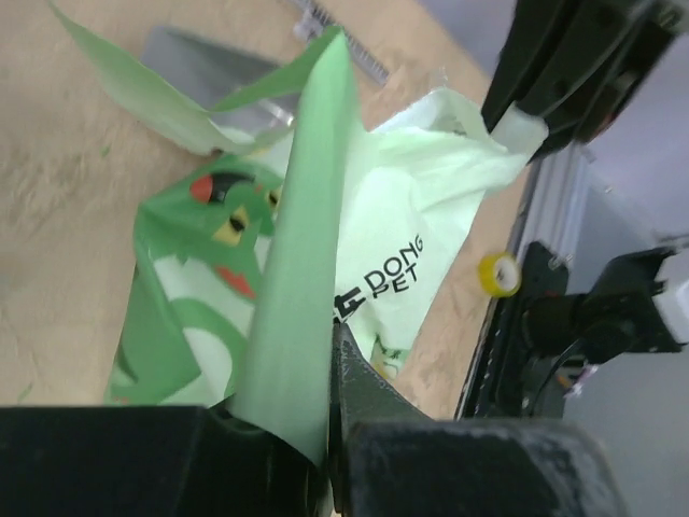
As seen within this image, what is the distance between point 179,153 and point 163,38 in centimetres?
7.8

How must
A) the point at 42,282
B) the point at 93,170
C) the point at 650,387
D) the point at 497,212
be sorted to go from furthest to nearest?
the point at 650,387 > the point at 497,212 > the point at 93,170 > the point at 42,282

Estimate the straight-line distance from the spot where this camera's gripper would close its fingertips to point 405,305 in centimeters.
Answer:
3.2

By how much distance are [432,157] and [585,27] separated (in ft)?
0.301

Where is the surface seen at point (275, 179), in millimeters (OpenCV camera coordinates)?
(-40, -44, 222)

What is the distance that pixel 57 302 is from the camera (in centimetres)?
25.0

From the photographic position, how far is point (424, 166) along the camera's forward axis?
15.9 cm

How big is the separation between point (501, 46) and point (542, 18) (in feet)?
1.195

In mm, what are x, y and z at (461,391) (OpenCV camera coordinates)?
(108, 125, 403)

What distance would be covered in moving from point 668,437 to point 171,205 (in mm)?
696

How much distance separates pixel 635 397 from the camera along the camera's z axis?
0.550 metres

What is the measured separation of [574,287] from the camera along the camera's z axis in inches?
20.79

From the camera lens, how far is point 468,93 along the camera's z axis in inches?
19.49

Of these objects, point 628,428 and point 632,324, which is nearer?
point 632,324

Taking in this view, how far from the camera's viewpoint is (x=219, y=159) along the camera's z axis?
0.762 feet

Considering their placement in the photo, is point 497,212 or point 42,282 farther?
point 497,212

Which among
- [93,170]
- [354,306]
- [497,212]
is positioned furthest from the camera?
[497,212]

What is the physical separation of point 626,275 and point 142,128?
1.316 ft

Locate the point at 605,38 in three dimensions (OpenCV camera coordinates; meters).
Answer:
(0.106, -0.093, 0.172)

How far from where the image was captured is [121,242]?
0.273m

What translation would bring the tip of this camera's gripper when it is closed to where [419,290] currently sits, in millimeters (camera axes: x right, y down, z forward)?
(35, -14, 13)

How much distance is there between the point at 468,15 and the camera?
1.582 ft

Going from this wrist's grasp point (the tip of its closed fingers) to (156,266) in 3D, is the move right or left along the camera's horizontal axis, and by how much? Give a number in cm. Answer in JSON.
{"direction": "left", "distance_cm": 8.7}

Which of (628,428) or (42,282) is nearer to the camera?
(42,282)

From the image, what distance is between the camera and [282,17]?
373mm

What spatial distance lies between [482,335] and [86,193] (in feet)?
1.215

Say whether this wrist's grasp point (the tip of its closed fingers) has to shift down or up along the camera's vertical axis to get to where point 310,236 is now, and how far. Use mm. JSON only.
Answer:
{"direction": "up", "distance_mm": 31}
